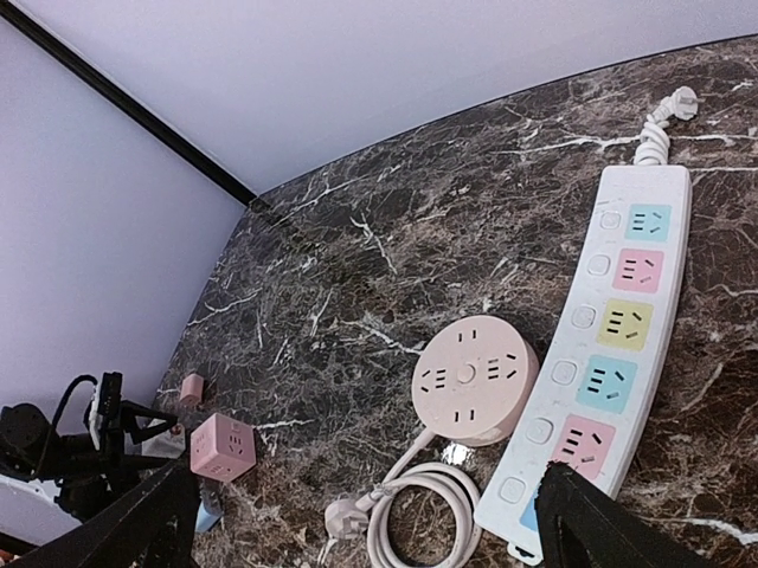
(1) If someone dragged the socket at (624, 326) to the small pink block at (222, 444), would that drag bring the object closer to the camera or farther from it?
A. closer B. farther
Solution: B
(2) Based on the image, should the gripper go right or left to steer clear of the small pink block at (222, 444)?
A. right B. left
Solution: A
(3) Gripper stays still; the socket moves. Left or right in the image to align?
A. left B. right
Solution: A
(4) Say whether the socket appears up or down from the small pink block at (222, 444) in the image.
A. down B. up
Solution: B
